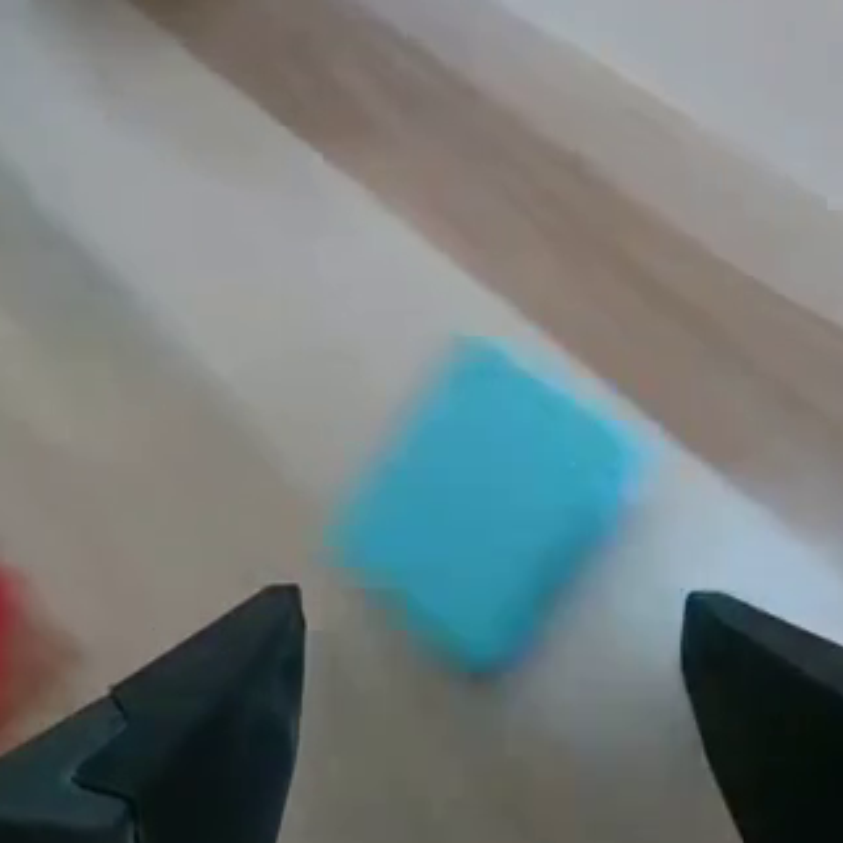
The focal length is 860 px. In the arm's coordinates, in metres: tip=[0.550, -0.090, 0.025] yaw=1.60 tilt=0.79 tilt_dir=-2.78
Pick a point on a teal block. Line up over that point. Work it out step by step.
Teal block: at (484, 500)
Where the gripper would land: (506, 628)
Gap right in the image ~ -0.002 m
Gap up in the image ~ 0.018 m
Image right, in the arm's axes = (cos(yaw), sin(yaw)) = (cos(1.60), sin(1.60)) = (-0.029, 1.000)
Image up, in the arm's axes = (-sin(yaw), cos(yaw)) = (-1.000, -0.029)
Move = gap right * image right + gap up * image up = -0.002 * (-0.029, 1.000) + 0.018 * (-1.000, -0.029) = (-0.018, -0.003) m
Target = tip + move = (0.550, -0.090) + (-0.018, -0.003) = (0.532, -0.093) m
Distance to move = sqrt((-0.018)**2 + (-0.003)**2) = 0.018 m
Lined up before moving (within 0.02 m)? 0.018 < 0.02, so yes
